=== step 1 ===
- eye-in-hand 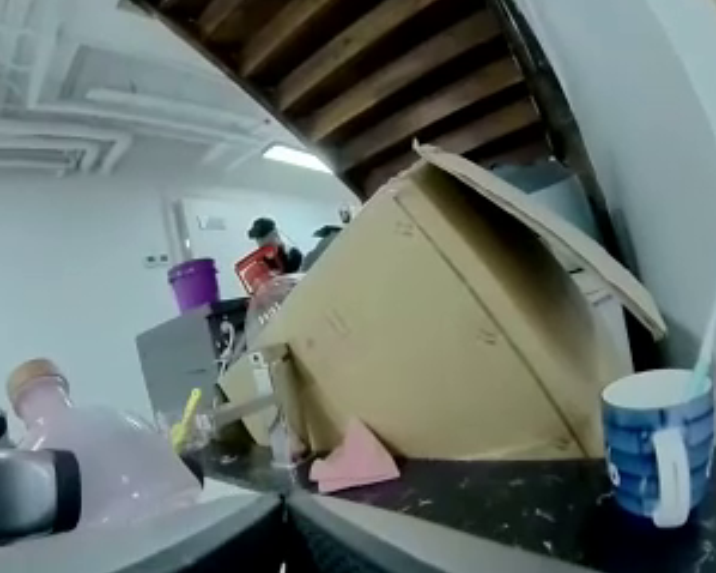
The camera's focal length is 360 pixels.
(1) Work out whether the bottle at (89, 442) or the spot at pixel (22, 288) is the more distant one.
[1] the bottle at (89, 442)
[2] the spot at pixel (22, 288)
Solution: [2] the spot at pixel (22, 288)
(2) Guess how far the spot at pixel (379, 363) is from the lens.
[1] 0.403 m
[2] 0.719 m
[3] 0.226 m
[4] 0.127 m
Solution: [1] 0.403 m
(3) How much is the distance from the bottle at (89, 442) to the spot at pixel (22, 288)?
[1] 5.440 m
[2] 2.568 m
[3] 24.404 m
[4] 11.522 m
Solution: [2] 2.568 m
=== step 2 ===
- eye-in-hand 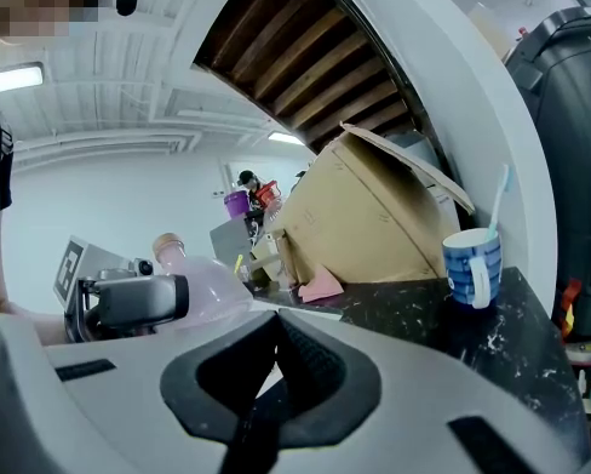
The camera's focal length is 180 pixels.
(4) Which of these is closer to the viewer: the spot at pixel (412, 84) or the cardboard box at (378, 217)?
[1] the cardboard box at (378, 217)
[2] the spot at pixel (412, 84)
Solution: [1] the cardboard box at (378, 217)
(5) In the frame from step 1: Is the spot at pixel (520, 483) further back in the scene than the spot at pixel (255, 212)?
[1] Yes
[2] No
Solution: [2] No
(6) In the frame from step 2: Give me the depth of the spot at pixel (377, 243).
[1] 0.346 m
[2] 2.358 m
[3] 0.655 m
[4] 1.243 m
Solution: [1] 0.346 m
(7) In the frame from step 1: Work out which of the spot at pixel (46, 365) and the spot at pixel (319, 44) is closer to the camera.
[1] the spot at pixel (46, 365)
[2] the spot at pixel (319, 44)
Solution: [1] the spot at pixel (46, 365)
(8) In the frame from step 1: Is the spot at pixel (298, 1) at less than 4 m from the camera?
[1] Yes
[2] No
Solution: [1] Yes
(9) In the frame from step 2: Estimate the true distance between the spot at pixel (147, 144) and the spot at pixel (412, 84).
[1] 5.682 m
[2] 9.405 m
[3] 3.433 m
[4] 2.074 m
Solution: [3] 3.433 m
